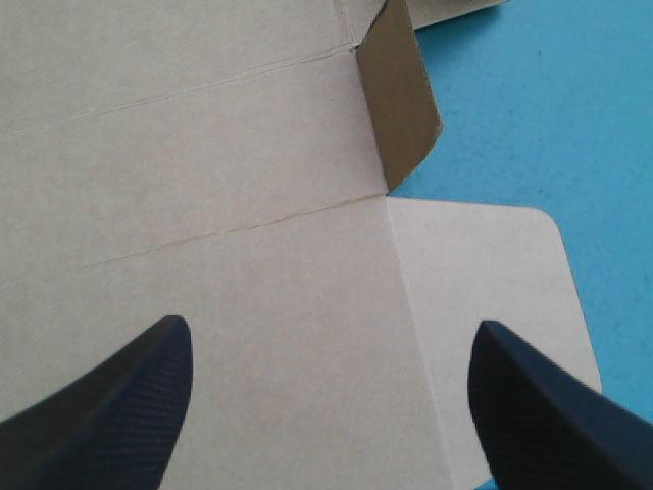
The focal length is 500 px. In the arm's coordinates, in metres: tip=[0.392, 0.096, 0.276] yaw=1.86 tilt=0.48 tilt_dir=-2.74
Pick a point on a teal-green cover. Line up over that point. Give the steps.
Teal-green cover: at (531, 102)
Going straight down, the gripper lands at: (343, 309)
Offset right in the picture ≈ 0.117 m
Offset up in the picture ≈ 0.133 m
Picture right, in the arm's axes = (cos(yaw), sin(yaw)) = (cos(1.86), sin(1.86)) = (-0.285, 0.958)
Picture up, in the arm's axes = (-sin(yaw), cos(yaw)) = (-0.958, -0.285)
Move = offset right × picture right + offset up × picture up = 0.117 × (-0.285, 0.958) + 0.133 × (-0.958, -0.285) = (-0.161, 0.074) m
Target = tip + move = (0.392, 0.096) + (-0.161, 0.074) = (0.231, 0.170) m
Distance to move = √((-0.161)² + 0.074²) = 0.177 m
Lined up already (within 0.02 m)? 0.177 ≥ 0.02, so no
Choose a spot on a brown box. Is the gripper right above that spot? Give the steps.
Brown box: at (203, 204)
Going straight down, the gripper lands at: (343, 309)
Offset right in the picture ≈ -0.092 m
Offset up in the picture ≈ 0.066 m
Picture right, in the arm's axes = (cos(yaw), sin(yaw)) = (cos(1.86), sin(1.86)) = (-0.285, 0.958)
Picture up, in the arm's axes = (-sin(yaw), cos(yaw)) = (-0.958, -0.285)
Move = offset right × picture right + offset up × picture up = -0.092 × (-0.285, 0.958) + 0.066 × (-0.958, -0.285) = (-0.037, -0.107) m
Target = tip + move = (0.392, 0.096) + (-0.037, -0.107) = (0.355, -0.011) m
Distance to move = √((-0.037)² + (-0.107)²) = 0.113 m
Lined up (within 0.02 m)? 0.113 ≥ 0.02, so no
